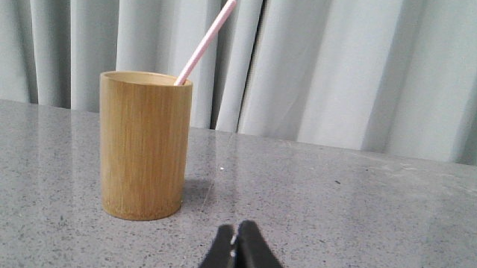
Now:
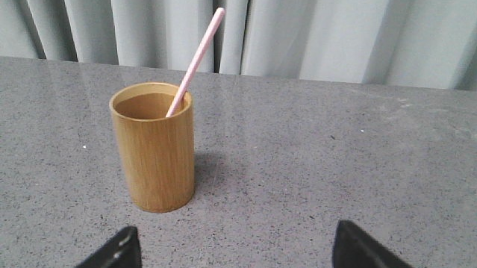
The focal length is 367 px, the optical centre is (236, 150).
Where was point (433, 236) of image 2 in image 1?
out of view
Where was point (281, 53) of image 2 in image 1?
[279, 115]
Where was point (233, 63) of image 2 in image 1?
[230, 120]
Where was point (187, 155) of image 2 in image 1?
[179, 146]
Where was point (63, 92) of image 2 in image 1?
[47, 124]
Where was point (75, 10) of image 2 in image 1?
[79, 57]
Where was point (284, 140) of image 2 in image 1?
[284, 179]
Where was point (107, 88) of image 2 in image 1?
[96, 127]
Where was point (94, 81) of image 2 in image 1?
[83, 121]
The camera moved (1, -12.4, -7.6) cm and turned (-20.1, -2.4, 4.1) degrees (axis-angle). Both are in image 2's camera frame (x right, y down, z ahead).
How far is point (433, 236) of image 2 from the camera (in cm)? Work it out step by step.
Match in image 1: out of view, so can't triangulate
Depth ≈ 41.7 cm
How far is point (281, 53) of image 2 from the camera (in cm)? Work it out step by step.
Match in image 1: (279, 115)
Lens distortion: small
With the camera's turn undone = (279, 115) rotated by (20.1, 2.4, -4.1) degrees = (292, -30)
Parallax in y = -30 - 53 = -83 px
Pixels from centre = -30 - 150 = -180 px
Depth = (focal length · move down - pixels from centre · move ahead) / parallax = (367 · (-12.4) - (-180) · (-7.6)) / (-83) = (-4550.8 - 1368) / (-83) = -5918.8 / (-83) = 71.3 cm
